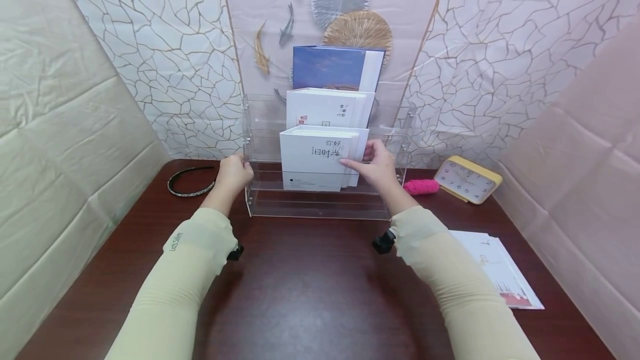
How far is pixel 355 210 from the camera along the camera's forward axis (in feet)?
2.111

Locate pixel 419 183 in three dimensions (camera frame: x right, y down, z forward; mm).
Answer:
(293, 13, 678)

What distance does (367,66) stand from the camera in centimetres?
45.7

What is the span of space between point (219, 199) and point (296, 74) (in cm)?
29.2

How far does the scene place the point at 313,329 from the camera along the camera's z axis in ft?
1.419

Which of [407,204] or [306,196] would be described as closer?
[407,204]

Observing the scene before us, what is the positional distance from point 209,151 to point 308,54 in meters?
0.478

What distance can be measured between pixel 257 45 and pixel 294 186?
0.344 meters

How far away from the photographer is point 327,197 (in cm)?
67.5

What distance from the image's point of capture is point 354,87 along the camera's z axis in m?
0.468

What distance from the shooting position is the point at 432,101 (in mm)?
601

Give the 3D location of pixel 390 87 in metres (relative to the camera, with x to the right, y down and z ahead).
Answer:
(0.182, -0.243, 0.577)

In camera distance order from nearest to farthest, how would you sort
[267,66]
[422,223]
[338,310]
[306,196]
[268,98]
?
[422,223], [338,310], [267,66], [268,98], [306,196]

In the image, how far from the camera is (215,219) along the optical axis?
39.5cm

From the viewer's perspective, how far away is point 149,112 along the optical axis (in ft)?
2.102

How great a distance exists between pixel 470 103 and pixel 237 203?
0.649 metres

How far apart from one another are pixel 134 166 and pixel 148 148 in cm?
7.1

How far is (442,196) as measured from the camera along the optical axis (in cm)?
72.4

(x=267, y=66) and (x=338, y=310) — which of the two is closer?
(x=338, y=310)

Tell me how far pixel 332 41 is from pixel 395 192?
0.367 m

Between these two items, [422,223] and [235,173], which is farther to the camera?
[235,173]

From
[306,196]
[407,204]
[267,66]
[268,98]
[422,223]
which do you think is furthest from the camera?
[306,196]

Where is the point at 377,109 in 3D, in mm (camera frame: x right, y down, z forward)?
(162, -201, 624)
